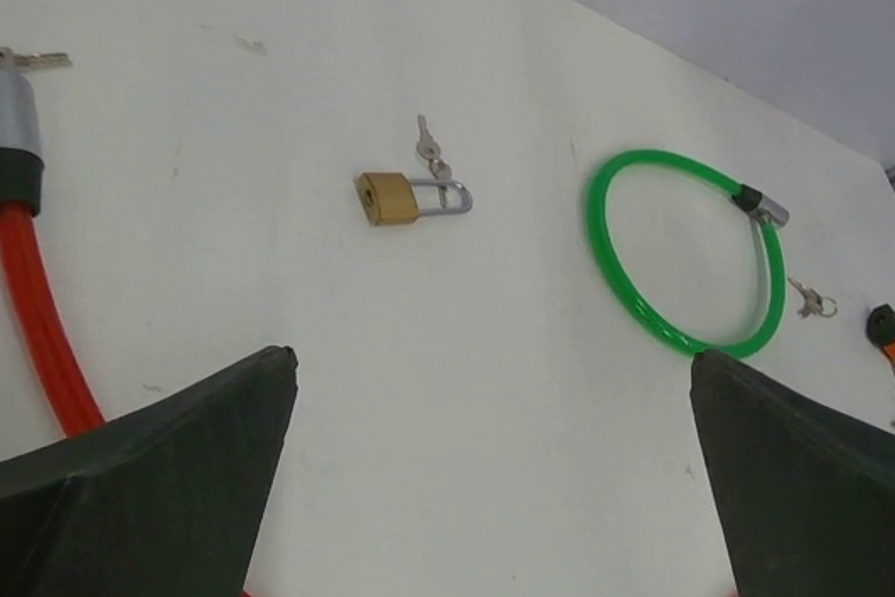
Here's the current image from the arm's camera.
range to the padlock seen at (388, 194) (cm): 36
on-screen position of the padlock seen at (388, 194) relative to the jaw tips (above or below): above
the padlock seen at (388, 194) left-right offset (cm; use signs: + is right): -6
